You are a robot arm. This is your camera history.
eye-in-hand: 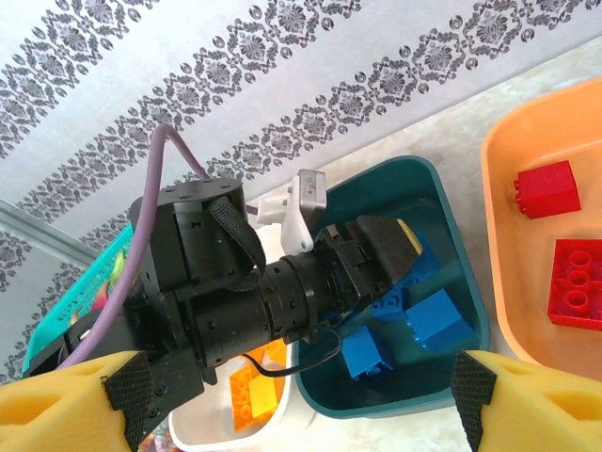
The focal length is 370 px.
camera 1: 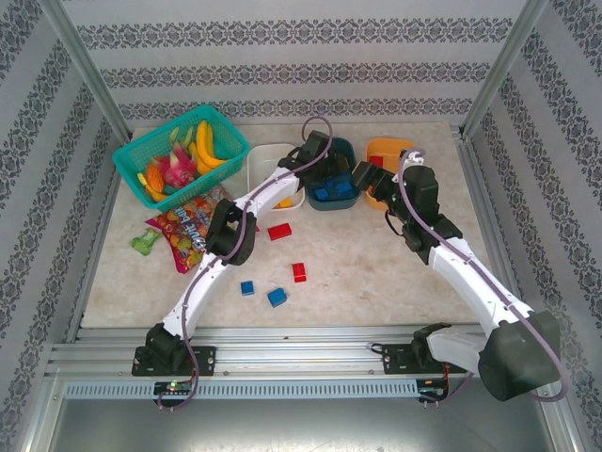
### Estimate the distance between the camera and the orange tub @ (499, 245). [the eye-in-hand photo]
275 mm

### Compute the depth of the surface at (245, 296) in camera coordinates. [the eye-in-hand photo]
254 mm

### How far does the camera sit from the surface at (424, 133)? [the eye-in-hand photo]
484 mm

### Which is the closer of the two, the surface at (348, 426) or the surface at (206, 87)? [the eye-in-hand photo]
The surface at (348, 426)

